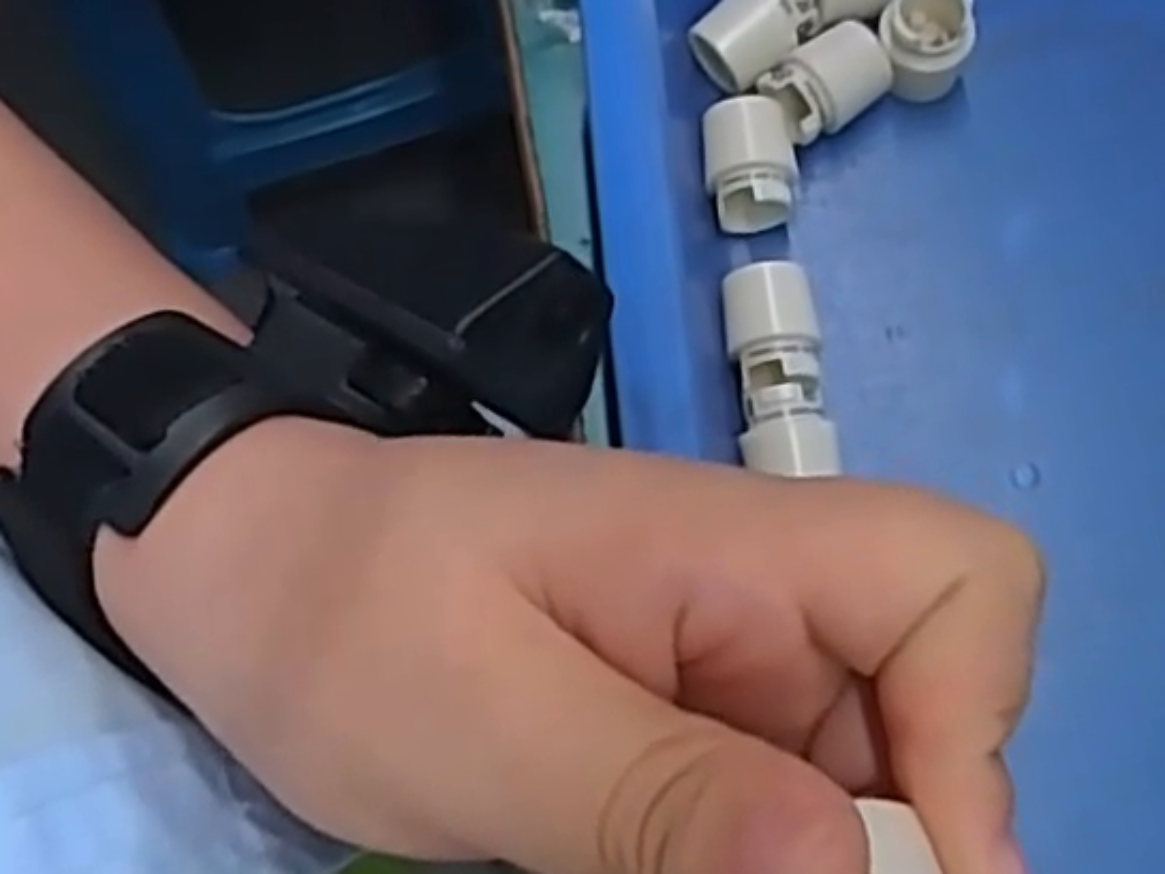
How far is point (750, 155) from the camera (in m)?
0.305
